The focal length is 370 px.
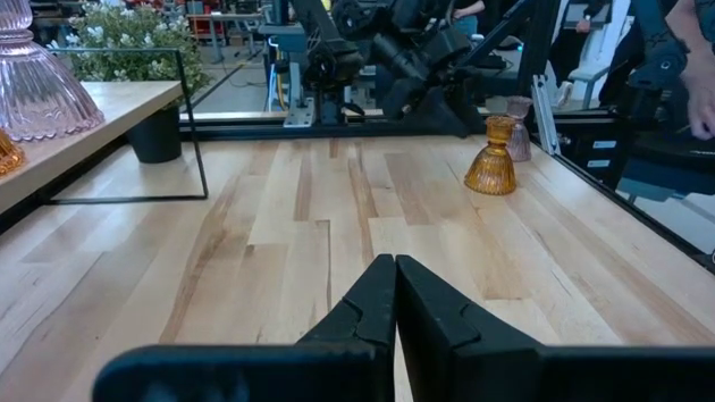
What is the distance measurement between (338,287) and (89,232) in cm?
29.7

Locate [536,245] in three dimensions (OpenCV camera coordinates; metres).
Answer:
(0.189, 0.048, 0.384)

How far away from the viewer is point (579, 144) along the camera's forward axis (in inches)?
27.57

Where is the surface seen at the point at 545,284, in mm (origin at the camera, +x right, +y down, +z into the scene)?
(172, 77, 332)

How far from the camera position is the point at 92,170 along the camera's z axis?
54.9 cm

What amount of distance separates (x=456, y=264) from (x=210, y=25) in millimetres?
4840

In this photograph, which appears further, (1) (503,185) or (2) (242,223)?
(1) (503,185)

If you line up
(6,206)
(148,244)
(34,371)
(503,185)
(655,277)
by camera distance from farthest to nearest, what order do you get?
1. (503,185)
2. (148,244)
3. (655,277)
4. (34,371)
5. (6,206)

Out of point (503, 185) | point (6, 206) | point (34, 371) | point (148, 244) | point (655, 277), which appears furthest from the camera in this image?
point (503, 185)

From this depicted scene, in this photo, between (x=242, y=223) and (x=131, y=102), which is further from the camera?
(x=242, y=223)

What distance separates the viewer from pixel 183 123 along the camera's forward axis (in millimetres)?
643

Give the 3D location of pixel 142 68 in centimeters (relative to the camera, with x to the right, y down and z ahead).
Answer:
(-27.6, -16.9, 47.2)

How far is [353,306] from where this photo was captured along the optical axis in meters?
0.072

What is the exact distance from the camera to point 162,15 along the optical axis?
51.4cm

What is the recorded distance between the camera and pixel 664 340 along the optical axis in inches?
10.87

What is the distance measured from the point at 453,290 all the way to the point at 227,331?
0.843 feet

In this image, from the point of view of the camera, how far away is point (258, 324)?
0.967 ft

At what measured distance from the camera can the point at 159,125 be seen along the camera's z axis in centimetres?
55.2

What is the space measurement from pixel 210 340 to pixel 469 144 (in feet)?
1.692

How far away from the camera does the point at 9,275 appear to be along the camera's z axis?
34.7 cm

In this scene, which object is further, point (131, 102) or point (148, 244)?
point (148, 244)

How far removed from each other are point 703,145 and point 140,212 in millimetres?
1634

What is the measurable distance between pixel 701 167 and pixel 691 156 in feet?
0.196
